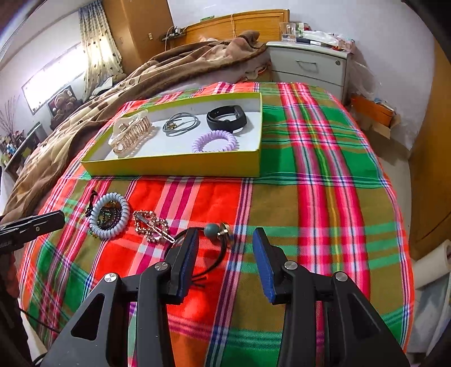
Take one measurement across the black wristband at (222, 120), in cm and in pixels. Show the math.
Actual size ≈ 5.3 cm
Opposite edges: (207, 122), (246, 117)
Size in the image = √((246 − 207)² + (122 − 117)²) = 39 px
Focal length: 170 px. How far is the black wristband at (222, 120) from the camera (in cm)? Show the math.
Distance = focal length × actual size ÷ size in the image = 170 × 5.3 ÷ 39 = 23.1 cm
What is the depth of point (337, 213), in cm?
13.1
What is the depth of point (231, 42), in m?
0.687
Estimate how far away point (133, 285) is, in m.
0.066
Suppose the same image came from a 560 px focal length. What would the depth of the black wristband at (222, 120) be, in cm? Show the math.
Distance = focal length × actual size ÷ size in the image = 560 × 5.3 ÷ 39 = 76.1 cm
